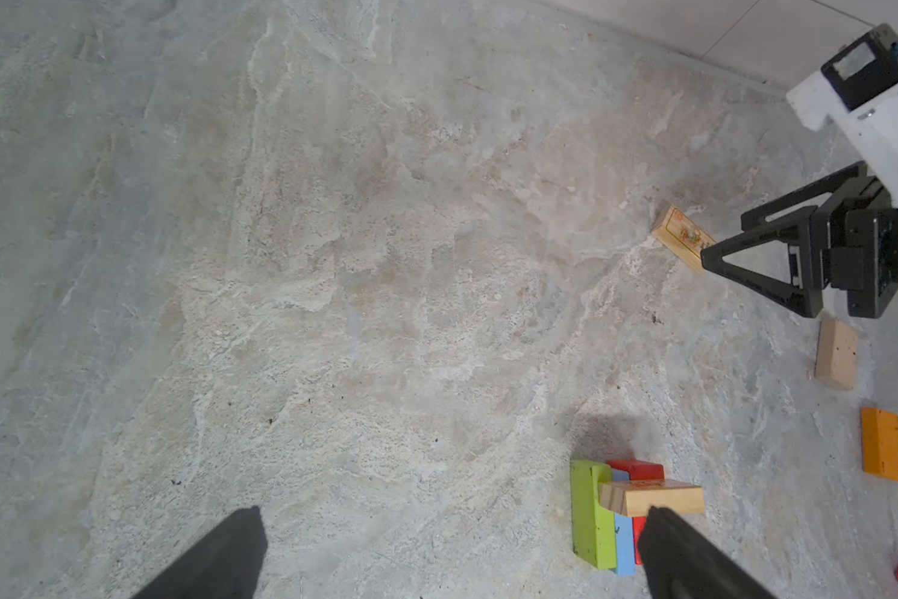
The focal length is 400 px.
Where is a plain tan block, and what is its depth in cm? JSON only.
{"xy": [836, 370], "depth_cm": 38.4}
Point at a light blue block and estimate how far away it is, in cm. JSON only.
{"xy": [627, 566], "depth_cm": 27.3}
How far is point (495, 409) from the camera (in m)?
0.302
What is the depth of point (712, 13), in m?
0.429
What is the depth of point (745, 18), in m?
0.431
